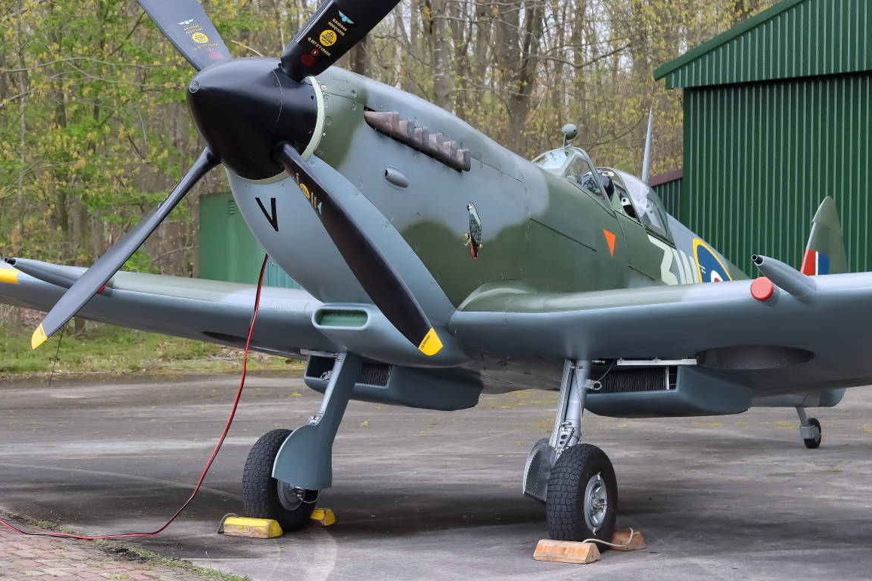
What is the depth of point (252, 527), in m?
6.977
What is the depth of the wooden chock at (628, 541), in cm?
669.1
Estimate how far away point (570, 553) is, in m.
6.262
